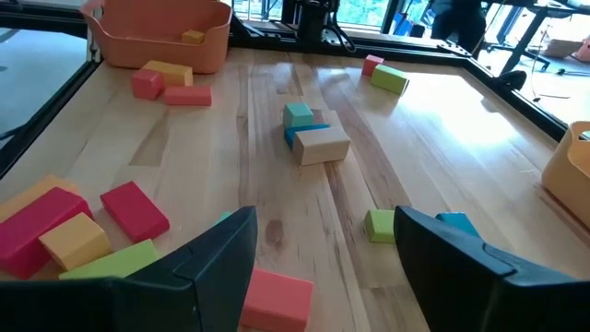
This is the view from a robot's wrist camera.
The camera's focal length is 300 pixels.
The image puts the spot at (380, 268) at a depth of 10.3 in.
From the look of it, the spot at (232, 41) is 22.7 in from the camera.
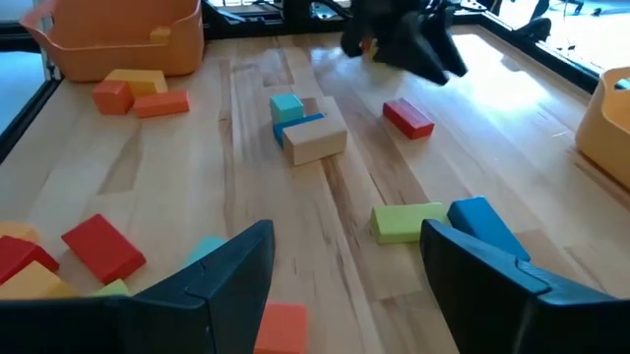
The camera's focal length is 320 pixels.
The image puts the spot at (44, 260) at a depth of 8.8 in.
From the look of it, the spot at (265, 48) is 20.9 in from the camera.
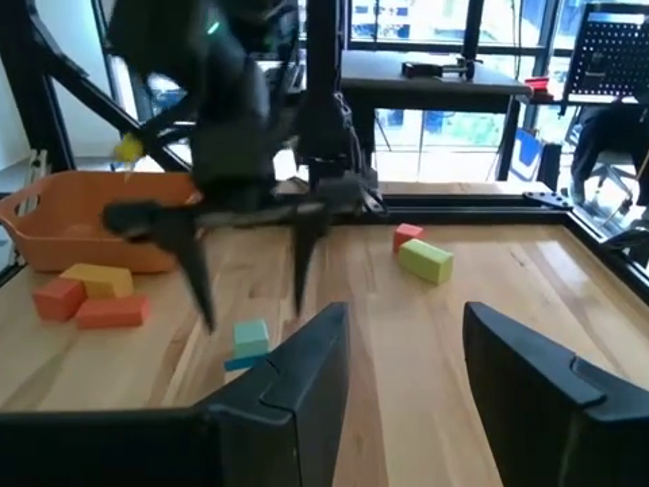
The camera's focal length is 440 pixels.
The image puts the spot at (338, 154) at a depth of 23.7 in.
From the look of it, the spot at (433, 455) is 12.4 in from the camera.
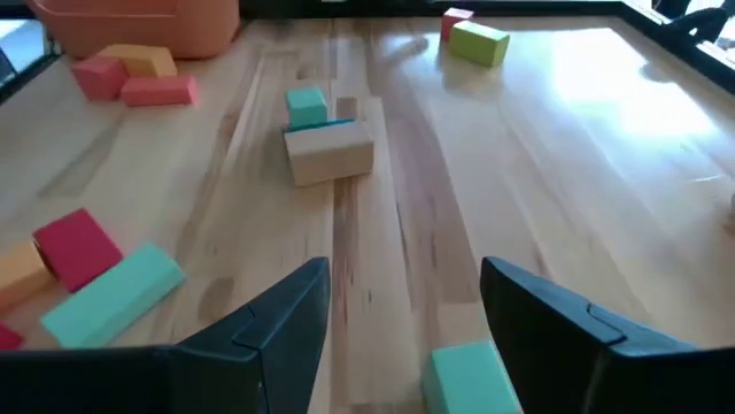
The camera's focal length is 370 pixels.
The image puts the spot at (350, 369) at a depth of 7.3 in.
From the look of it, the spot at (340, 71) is 15.9 in from the camera.
